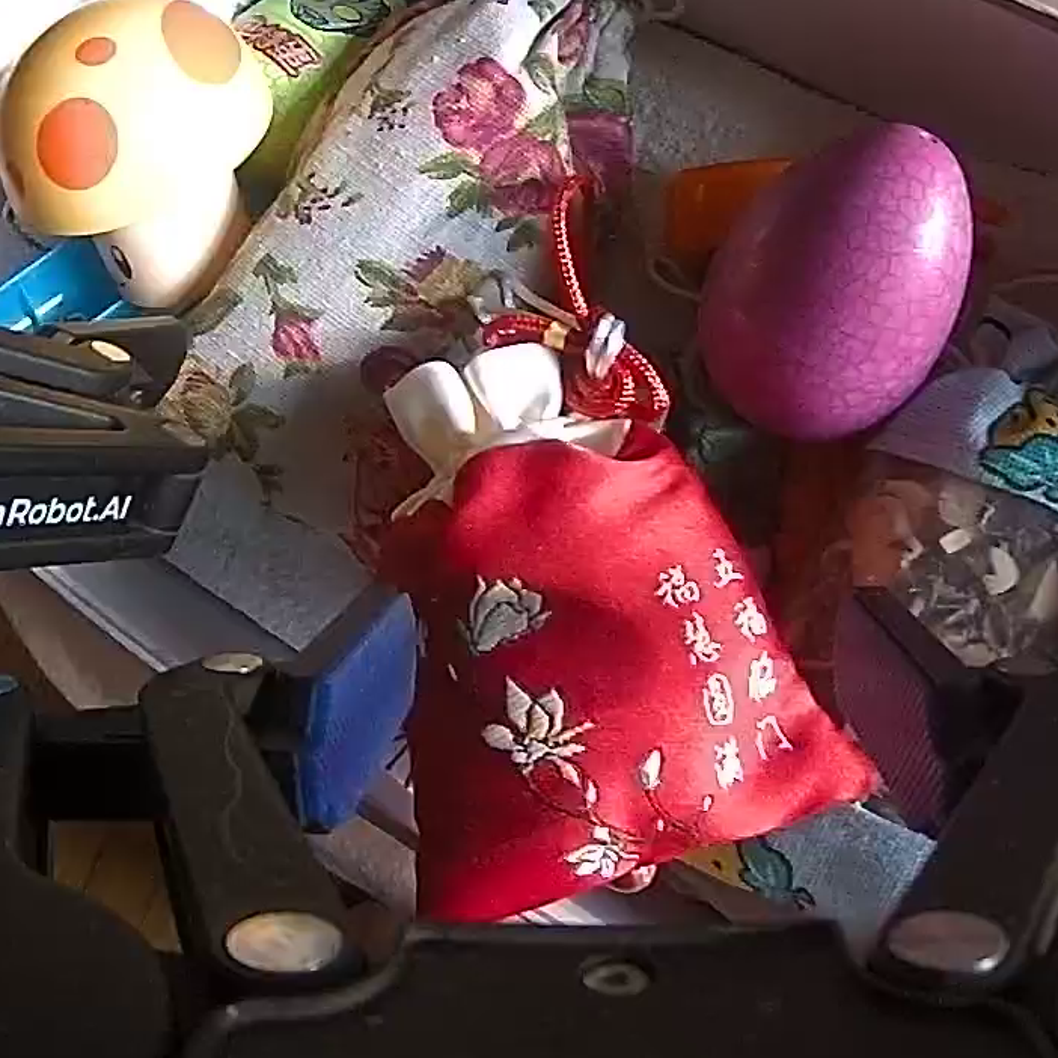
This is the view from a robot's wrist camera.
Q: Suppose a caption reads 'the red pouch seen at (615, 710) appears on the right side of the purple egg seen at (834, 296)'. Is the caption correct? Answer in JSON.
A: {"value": "no"}
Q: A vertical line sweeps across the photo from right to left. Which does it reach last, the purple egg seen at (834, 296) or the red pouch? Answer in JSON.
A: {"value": "the red pouch"}
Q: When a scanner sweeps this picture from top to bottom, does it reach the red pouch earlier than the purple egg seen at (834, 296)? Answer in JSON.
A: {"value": "no"}
